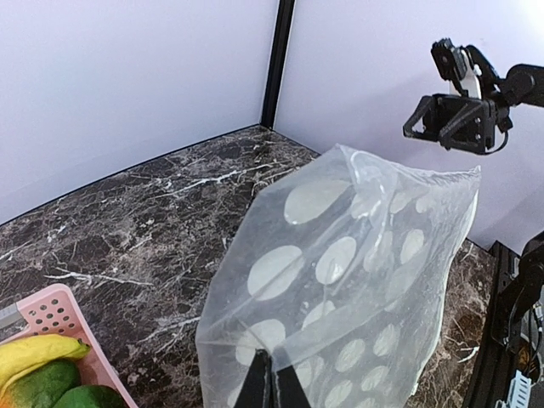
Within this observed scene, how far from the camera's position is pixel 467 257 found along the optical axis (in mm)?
481

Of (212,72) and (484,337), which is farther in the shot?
(212,72)

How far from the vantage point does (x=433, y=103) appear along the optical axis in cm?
33.5

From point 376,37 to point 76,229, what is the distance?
728mm

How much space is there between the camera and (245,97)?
761 mm

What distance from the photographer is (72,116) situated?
0.43 m

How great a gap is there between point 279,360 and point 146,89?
1.919 ft

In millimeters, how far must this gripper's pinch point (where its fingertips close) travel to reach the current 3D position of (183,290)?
296

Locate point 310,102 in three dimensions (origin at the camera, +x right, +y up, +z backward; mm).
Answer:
(127, 284, -767)

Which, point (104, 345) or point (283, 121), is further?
point (283, 121)

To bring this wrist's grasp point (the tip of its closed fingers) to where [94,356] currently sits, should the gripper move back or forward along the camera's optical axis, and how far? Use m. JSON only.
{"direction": "forward", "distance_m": 0.167}

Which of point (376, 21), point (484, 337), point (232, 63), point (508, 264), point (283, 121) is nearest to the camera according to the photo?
point (484, 337)

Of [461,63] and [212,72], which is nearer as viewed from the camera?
[461,63]

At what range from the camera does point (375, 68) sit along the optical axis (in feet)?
1.98

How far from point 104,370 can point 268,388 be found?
28.5 cm

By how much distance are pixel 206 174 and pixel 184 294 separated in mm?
283

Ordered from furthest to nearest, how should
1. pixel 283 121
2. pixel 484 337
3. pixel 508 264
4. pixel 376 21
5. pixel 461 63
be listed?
1. pixel 283 121
2. pixel 376 21
3. pixel 508 264
4. pixel 484 337
5. pixel 461 63

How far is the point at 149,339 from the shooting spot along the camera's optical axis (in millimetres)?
298

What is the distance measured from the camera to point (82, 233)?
15.90 inches

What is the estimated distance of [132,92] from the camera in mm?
508

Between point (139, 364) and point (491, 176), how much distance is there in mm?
727

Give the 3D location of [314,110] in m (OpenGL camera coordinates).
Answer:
(0.136, 0.262, -0.770)

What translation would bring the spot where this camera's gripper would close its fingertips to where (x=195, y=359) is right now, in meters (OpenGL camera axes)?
(-0.079, -0.119, -0.197)

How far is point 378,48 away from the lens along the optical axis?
0.58m

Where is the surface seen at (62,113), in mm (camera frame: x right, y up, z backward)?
(-360, 163, -416)

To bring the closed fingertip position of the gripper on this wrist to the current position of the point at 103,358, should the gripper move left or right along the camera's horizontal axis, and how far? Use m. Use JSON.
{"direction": "left", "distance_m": 0.139}

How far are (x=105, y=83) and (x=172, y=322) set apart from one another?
17.01 inches
